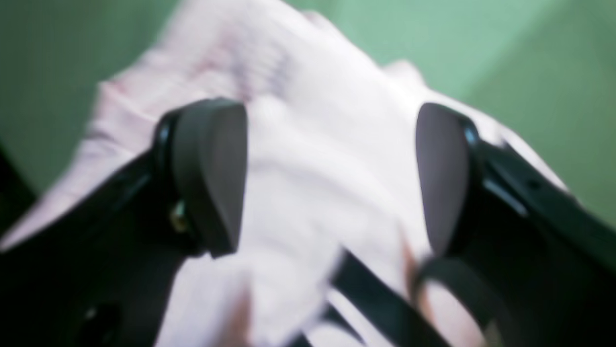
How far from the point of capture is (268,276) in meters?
0.203

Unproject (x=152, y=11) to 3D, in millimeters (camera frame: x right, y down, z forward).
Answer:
(-111, -117, 266)

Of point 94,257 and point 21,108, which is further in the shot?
point 21,108

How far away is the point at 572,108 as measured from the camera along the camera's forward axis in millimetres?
210

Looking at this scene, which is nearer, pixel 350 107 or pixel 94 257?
pixel 94 257

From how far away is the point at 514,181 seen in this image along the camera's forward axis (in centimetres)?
7.1

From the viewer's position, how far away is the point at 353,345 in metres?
0.190

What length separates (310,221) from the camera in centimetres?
20.8

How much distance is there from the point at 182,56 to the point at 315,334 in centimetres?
18.0

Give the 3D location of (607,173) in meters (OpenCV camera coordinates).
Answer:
(0.169, 0.000, 0.197)

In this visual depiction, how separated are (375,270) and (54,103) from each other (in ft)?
0.775

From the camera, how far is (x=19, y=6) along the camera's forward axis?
0.925 ft

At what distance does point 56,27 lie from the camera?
0.273 m

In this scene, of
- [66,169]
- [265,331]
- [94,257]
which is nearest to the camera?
[94,257]

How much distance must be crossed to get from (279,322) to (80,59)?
0.734 ft

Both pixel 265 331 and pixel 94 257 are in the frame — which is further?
pixel 265 331

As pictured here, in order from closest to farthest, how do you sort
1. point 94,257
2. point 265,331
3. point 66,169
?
point 94,257 < point 265,331 < point 66,169

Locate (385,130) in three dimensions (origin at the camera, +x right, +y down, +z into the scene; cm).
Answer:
(4.6, -2.5, 21.3)

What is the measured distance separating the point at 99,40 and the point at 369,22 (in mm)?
191

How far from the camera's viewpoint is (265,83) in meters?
0.224

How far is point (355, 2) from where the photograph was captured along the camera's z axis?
0.248 m

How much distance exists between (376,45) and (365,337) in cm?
17.4
